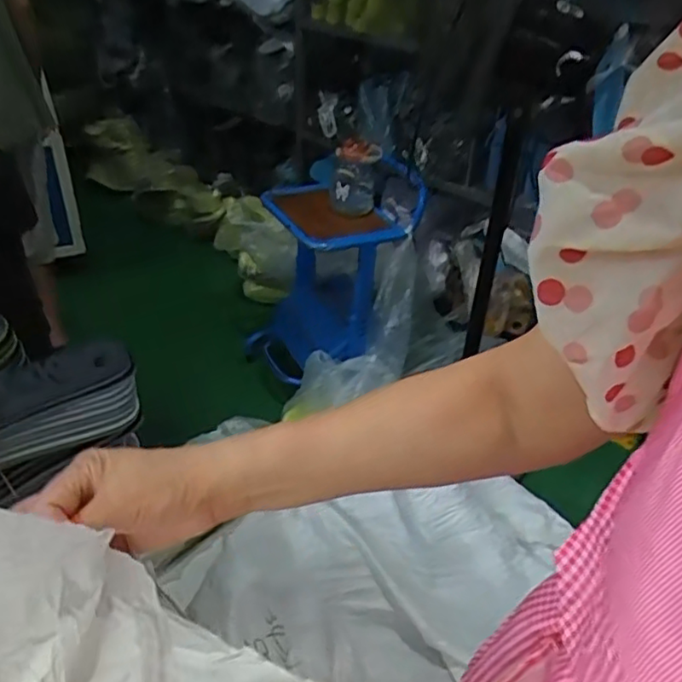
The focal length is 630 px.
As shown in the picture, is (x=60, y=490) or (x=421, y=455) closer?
(x=60, y=490)

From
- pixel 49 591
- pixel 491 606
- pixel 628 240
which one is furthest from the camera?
pixel 491 606

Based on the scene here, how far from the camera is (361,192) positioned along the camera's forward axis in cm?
151.3

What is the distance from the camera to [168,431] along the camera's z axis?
6.012ft

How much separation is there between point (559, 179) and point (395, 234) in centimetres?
130.3

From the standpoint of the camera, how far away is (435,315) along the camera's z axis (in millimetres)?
1793

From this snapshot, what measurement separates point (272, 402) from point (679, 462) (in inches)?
70.96

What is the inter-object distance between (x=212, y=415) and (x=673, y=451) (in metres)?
1.765

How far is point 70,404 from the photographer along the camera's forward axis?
0.488m

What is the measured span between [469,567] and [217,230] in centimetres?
165.4

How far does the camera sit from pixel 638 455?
0.282 metres

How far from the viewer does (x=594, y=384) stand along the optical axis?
25.8 cm

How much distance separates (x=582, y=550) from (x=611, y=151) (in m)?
0.198

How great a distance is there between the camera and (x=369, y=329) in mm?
1537

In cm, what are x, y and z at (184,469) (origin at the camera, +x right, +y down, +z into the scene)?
(-9.4, 7.7, 37.9)

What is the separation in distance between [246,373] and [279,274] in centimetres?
31.6

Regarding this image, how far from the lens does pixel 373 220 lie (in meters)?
1.561

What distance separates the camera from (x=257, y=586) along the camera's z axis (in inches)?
33.71

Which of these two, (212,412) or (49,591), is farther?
(212,412)

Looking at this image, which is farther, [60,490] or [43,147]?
[43,147]

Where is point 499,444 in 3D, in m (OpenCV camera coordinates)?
(0.099, 0.065, 0.393)

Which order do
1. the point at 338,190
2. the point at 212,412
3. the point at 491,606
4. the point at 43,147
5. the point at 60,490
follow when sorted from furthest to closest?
1. the point at 212,412
2. the point at 43,147
3. the point at 338,190
4. the point at 491,606
5. the point at 60,490

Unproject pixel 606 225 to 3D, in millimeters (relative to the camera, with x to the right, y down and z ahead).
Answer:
(100, -43, 236)
